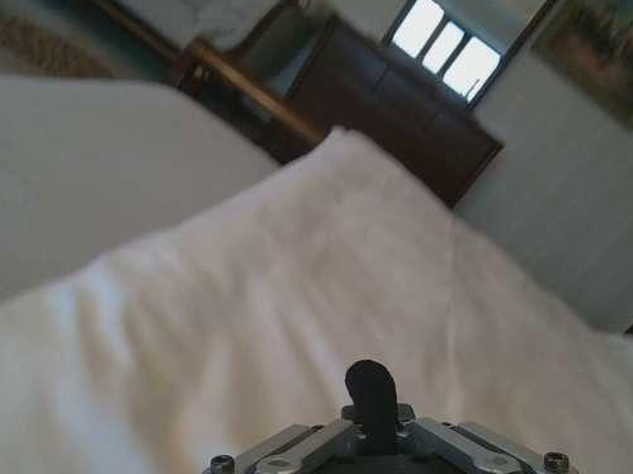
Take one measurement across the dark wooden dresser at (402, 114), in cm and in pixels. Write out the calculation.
True span ≈ 113.8 cm
Endpoints: (309, 57), (484, 166)
Apparent span = √((484 - 309)² + (166 - 57)²) = 206 px
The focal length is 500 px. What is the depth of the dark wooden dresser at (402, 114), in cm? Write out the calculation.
Distance from the camera = focal length · true span / apparent span = 500 · 113.8 / 206 = 276.2 cm
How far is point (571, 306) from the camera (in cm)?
346.6
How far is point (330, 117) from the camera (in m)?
2.823
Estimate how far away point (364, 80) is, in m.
2.723
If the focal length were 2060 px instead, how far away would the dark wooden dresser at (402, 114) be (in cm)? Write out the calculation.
Distance from the camera = focal length · true span / apparent span = 2060 · 113.8 / 206 = 1138.0 cm
